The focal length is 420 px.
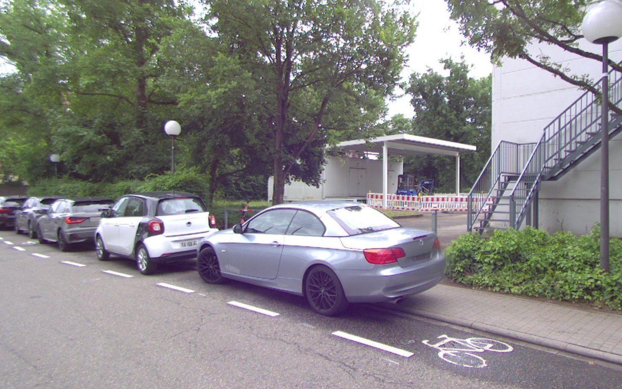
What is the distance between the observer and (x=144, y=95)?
66.3 feet

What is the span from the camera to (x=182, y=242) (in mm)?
8458

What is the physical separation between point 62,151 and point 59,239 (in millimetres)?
7958

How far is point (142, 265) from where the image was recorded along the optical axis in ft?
26.5

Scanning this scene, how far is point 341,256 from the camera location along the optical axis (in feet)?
17.1

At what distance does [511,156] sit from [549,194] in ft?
4.98

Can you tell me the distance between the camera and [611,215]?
10970 millimetres

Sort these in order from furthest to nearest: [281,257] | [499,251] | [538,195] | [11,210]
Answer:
1. [11,210]
2. [538,195]
3. [499,251]
4. [281,257]

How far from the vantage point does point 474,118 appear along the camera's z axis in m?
38.1

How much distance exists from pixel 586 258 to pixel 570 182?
6198 millimetres

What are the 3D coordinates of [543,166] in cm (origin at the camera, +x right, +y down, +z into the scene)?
(680, -78, 1211)

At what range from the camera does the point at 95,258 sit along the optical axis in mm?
9965

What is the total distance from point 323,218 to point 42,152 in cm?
2958

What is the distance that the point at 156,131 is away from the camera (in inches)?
705

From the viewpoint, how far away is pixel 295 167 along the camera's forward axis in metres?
18.5

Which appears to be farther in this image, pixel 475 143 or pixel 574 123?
pixel 475 143

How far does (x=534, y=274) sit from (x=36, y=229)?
1371 cm

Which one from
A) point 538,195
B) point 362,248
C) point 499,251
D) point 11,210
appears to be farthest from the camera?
point 11,210

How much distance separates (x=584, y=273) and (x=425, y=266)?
2463 mm

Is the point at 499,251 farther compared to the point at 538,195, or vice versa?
the point at 538,195

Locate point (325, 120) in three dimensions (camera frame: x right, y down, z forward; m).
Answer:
(0.59, -2.81, 16.63)

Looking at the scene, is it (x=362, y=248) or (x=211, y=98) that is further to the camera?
(x=211, y=98)

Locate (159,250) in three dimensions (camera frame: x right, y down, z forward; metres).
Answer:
(-2.86, 1.02, 8.05)
